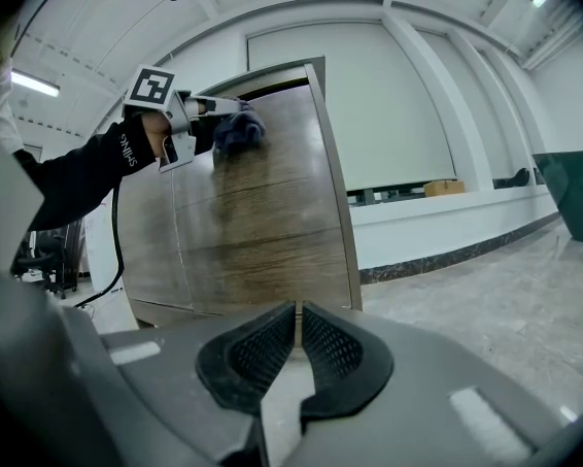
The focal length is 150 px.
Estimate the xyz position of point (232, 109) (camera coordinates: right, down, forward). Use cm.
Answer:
(-10.8, -21.5, 21.9)

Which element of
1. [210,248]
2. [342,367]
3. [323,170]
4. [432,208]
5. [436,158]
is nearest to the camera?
[342,367]

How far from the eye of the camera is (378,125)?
0.806 m

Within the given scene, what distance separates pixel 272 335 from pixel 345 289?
0.676ft

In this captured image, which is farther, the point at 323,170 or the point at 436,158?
the point at 436,158

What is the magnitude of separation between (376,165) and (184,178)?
0.993 meters

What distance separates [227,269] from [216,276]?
0.034 m

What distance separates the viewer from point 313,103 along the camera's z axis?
24.1cm

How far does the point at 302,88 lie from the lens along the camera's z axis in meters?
0.242

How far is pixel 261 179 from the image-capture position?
27.4 cm

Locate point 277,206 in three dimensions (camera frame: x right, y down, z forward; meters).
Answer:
(-0.025, -0.048, 0.271)

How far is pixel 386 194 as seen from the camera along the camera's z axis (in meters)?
0.916

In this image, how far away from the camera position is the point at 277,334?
3.48 inches

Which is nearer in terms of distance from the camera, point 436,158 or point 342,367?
point 342,367

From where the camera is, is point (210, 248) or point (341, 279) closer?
point (341, 279)

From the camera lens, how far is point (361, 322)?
7.2cm

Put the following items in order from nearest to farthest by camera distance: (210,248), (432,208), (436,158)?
(210,248) < (432,208) < (436,158)

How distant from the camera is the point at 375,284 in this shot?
756 mm

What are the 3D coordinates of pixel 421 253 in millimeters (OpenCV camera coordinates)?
(719, 118, 693)

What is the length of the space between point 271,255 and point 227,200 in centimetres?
13.9

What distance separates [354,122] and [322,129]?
2.913 ft

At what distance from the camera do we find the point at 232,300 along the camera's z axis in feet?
1.004

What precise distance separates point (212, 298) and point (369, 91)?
1.465 m
